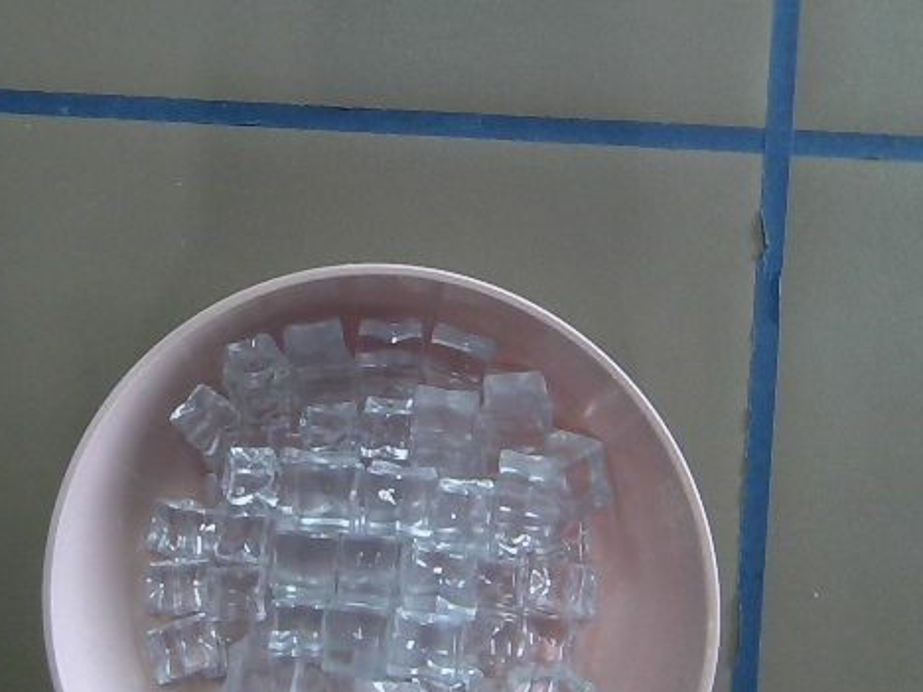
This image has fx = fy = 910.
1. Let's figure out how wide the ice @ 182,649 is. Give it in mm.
25 mm
